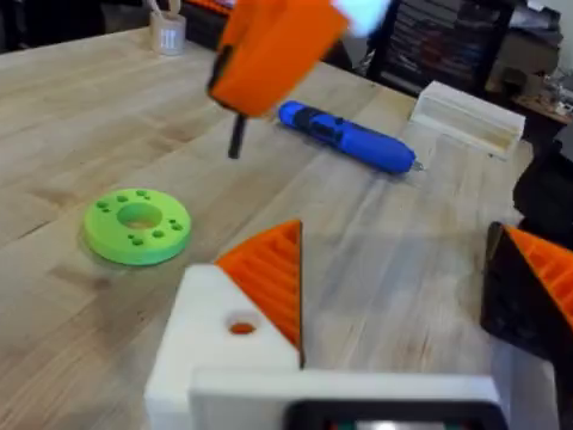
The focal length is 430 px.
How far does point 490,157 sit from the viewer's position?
745 mm

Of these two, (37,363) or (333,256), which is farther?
(333,256)

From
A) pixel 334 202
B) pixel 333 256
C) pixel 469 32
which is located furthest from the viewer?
pixel 469 32

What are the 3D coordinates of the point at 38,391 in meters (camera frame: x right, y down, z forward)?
(-0.153, 0.109, 0.271)

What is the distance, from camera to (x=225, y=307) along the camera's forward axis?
0.121 metres

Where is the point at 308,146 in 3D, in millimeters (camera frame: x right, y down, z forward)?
(32, -98, 620)

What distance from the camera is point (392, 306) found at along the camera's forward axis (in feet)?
1.308

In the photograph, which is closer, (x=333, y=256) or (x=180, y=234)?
(x=180, y=234)

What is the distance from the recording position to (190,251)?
397mm

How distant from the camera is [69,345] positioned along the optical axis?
0.299 metres

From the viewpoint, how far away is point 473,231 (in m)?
0.537

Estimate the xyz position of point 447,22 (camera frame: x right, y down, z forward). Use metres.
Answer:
(0.597, -0.715, 1.607)

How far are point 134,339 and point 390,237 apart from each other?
293mm

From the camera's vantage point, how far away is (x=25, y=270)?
1.115 ft

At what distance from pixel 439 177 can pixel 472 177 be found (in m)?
0.064

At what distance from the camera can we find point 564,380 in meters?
0.115

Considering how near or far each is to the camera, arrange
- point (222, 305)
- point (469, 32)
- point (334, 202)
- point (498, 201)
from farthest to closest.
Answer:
1. point (469, 32)
2. point (498, 201)
3. point (334, 202)
4. point (222, 305)

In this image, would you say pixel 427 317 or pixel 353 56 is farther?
pixel 353 56

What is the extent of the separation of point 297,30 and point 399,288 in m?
0.329

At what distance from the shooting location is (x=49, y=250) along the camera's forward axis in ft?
1.185

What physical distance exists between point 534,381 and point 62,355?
37.1 cm

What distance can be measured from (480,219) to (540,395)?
0.260m

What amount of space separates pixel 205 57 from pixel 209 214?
1.520 ft
